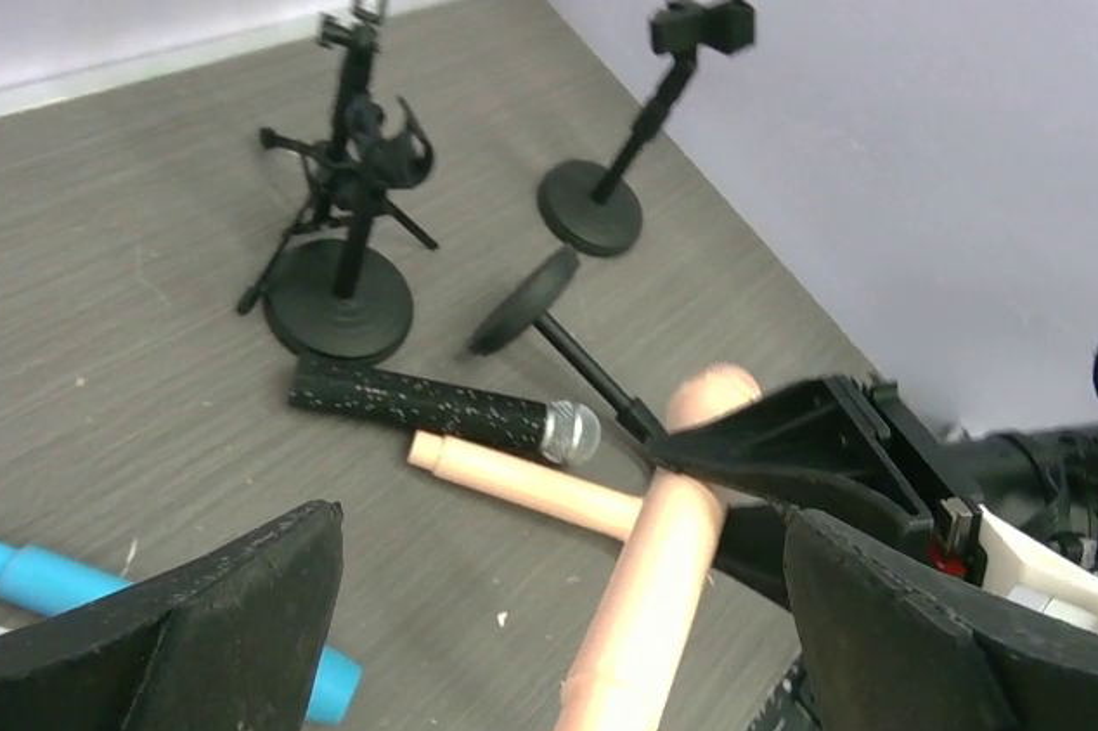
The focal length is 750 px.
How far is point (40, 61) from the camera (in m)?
0.555
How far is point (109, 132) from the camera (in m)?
0.562
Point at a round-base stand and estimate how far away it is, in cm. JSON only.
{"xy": [350, 329], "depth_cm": 55.8}
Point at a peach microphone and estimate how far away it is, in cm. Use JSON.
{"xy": [620, 674], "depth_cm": 22.0}
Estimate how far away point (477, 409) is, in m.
0.553
